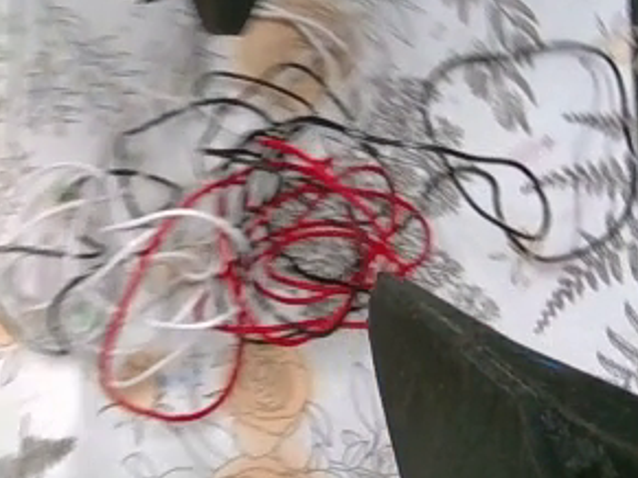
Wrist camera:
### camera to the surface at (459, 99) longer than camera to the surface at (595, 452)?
Yes

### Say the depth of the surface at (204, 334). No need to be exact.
I'd estimate 26 centimeters.

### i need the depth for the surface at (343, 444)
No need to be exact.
Around 26 centimeters.

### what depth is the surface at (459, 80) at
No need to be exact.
I'd estimate 29 centimeters.

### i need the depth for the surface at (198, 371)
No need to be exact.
Around 26 centimeters.

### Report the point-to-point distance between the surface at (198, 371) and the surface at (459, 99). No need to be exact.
Straight line: 12 centimeters.

